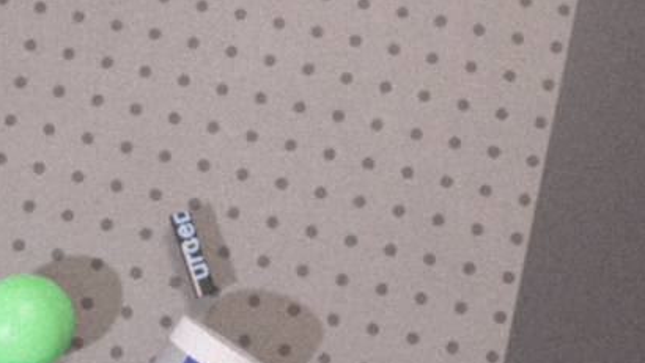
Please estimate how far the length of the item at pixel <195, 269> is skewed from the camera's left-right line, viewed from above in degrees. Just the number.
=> 70
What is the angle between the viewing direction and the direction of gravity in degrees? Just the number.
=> 10
